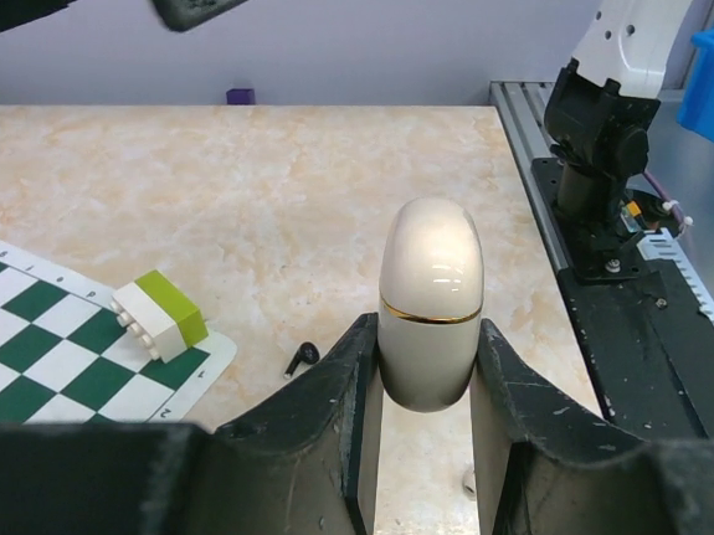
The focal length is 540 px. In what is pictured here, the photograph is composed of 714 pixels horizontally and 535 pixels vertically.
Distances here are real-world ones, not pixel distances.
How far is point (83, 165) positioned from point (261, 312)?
320 millimetres

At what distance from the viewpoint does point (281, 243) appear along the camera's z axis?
525 millimetres

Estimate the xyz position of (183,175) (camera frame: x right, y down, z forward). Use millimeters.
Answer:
(-189, -101, 616)

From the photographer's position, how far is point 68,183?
0.612m

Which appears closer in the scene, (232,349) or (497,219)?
(232,349)

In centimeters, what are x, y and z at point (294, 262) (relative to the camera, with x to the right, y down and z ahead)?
(-5.6, -0.5, 50.6)

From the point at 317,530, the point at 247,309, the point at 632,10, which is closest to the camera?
the point at 317,530

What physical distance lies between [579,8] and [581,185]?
0.365m

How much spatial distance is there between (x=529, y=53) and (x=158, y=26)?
50.7cm

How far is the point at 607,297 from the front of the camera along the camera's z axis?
1.479 ft

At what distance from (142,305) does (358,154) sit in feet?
1.026

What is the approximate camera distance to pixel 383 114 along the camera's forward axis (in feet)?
2.320

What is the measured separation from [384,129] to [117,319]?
384 millimetres

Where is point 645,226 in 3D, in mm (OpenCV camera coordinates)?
(298, -42, 522)

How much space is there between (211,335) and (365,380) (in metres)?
0.362

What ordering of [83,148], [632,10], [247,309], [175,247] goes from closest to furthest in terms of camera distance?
1. [632,10]
2. [247,309]
3. [175,247]
4. [83,148]

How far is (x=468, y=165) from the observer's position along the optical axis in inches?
24.21

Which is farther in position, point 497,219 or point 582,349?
point 497,219

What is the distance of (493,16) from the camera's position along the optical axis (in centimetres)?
70.8

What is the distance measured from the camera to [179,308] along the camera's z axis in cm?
42.4

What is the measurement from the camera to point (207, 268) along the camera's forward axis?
505 millimetres

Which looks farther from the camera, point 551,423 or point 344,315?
point 344,315

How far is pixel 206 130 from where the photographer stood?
68.7 centimetres
